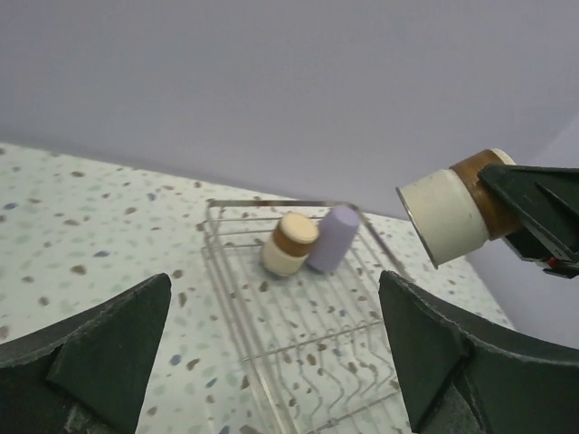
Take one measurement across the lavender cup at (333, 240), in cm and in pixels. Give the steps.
True span ≈ 12.5 cm
Opposite edges: (323, 271), (345, 205)
Apparent span = √((345 − 323)² + (271 − 205)²) = 70 px
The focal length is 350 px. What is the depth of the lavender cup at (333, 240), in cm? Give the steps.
Distance from the camera = focal length × true span ÷ apparent span = 350 × 12.5 ÷ 70 = 62.5 cm
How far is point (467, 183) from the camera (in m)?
0.259
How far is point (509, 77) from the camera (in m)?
0.717
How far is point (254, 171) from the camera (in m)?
0.750
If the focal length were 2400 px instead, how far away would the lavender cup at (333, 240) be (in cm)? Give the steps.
Distance from the camera = focal length × true span ÷ apparent span = 2400 × 12.5 ÷ 70 = 428.6 cm
